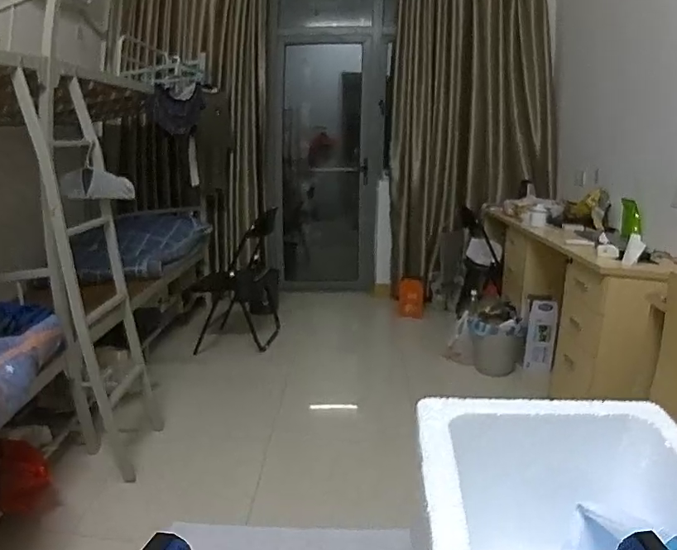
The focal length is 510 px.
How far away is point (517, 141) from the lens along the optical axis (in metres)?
3.472

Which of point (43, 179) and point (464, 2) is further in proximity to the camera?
point (464, 2)

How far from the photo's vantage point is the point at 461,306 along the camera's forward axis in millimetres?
3105

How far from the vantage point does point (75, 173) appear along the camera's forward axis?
1701mm

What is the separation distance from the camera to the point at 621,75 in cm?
240.1

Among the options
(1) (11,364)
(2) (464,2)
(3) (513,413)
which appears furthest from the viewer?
(2) (464,2)

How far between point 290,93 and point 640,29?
2413 millimetres

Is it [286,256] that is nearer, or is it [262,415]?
[262,415]

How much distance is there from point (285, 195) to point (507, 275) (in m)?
1.793

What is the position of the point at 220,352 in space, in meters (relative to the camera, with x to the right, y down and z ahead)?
(-0.664, 0.415, 2.785)

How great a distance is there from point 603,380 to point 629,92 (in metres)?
1.676

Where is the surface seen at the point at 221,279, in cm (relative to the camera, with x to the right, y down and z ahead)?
(-69.4, 0.8, 298.9)

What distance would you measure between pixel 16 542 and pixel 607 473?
1715 millimetres

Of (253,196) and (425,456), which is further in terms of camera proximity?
(253,196)

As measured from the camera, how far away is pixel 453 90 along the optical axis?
3.423 meters

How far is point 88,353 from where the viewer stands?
1501 mm

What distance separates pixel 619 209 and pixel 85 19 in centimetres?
377.6

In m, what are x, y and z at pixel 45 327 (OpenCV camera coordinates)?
(-0.989, 0.120, 1.509)

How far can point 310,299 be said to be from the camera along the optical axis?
3765 mm

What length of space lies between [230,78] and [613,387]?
3113 mm

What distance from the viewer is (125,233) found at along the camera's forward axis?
3.157m

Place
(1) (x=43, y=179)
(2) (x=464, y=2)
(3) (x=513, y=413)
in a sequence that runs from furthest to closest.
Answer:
(2) (x=464, y=2) > (1) (x=43, y=179) > (3) (x=513, y=413)

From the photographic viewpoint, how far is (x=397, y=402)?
219.1 centimetres
